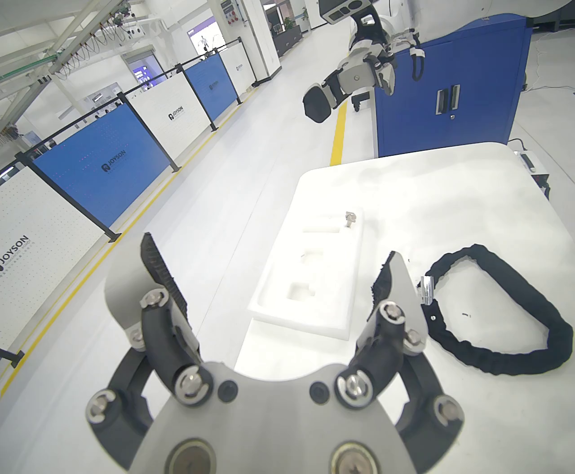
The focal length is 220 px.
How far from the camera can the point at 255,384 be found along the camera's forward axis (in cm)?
5.8

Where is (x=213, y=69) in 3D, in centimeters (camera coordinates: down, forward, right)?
(-340.7, 411.7, -122.4)

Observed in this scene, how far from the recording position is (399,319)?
76 millimetres

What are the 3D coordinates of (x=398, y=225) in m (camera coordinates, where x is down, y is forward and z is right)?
(-0.035, 0.497, 0.288)

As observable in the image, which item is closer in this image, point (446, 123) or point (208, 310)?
point (446, 123)

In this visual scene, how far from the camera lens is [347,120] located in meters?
2.348

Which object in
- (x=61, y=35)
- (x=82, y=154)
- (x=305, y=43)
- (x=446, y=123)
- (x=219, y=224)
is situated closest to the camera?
(x=446, y=123)

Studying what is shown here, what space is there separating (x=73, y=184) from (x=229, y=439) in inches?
124.98

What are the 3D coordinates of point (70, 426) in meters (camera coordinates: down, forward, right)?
(1.088, 1.100, -1.199)

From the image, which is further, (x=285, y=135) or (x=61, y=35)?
(x=61, y=35)

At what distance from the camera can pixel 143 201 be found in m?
2.996

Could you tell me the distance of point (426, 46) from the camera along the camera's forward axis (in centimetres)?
81.0

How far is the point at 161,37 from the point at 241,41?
2000mm

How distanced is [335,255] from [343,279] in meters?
0.066

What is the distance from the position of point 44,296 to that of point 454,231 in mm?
3302

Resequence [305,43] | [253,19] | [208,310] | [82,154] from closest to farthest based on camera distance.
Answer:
[208,310]
[82,154]
[253,19]
[305,43]

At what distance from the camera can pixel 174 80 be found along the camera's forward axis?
3.336m

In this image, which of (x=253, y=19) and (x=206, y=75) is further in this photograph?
(x=253, y=19)

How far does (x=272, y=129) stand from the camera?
3065mm

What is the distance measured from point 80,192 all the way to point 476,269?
10.670ft

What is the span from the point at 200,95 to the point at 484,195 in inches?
183.61

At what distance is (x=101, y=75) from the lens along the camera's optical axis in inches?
160.61

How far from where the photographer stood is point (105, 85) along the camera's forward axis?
13.611 feet
